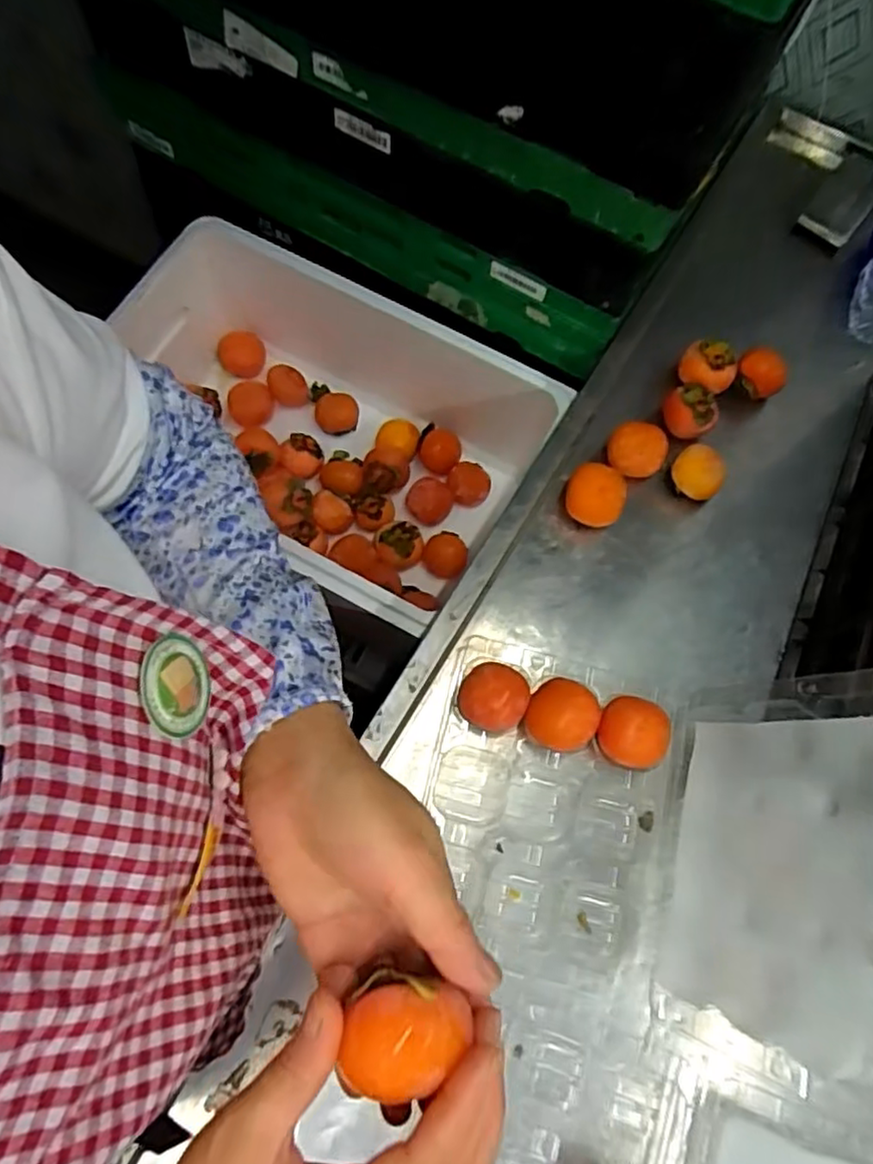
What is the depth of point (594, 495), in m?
0.55
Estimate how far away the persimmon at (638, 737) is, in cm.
50.6
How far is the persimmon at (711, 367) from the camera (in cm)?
62.2
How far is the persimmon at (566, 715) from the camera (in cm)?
50.7
